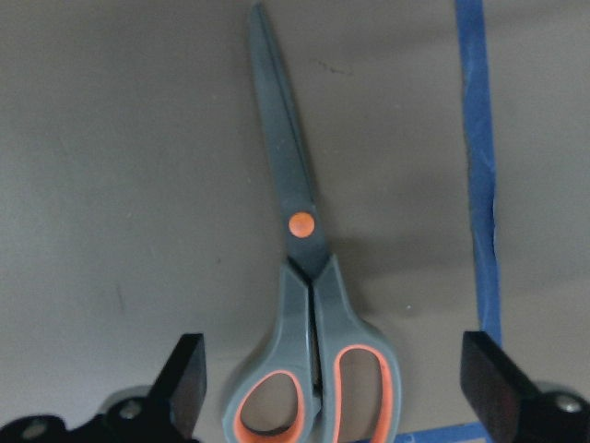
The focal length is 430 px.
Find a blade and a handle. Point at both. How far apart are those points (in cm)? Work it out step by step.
Blade: pixel (308, 251), depth ≈ 17.6 cm
Handle: pixel (343, 332), depth ≈ 17.7 cm
Difference across the image ≈ 3.7 cm
Depth difference = 17.7 - 17.6 = 0.1 cm
Distance = √(difference across the image² + depth difference²) = √(3.7² + 0.1²) = 3.7 cm
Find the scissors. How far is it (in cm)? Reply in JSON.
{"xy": [314, 299], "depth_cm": 17.6}
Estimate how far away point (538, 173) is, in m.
0.17
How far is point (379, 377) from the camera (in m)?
0.19
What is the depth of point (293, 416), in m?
0.20
